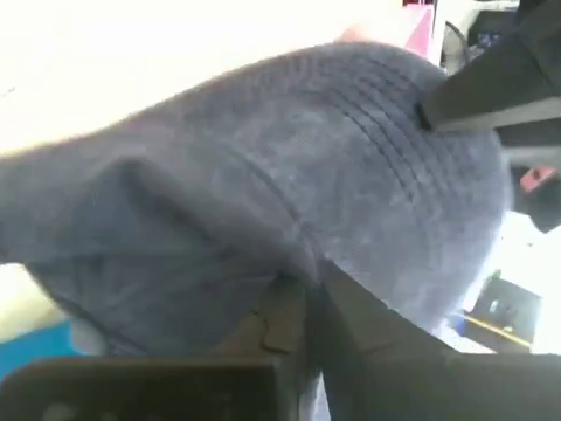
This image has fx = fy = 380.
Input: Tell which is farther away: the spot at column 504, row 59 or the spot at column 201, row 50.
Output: the spot at column 201, row 50
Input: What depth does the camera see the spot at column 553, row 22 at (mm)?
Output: about 113 millimetres
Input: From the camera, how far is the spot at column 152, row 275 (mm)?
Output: about 107 millimetres
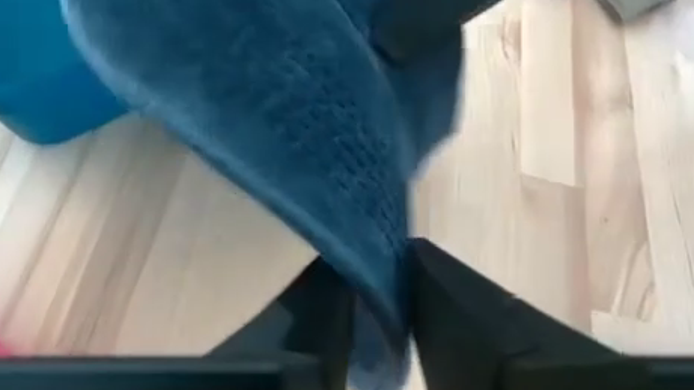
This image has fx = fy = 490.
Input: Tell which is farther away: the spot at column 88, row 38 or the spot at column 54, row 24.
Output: the spot at column 54, row 24
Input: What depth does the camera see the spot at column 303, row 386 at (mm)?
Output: about 47 millimetres
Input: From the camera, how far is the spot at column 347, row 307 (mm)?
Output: about 82 millimetres
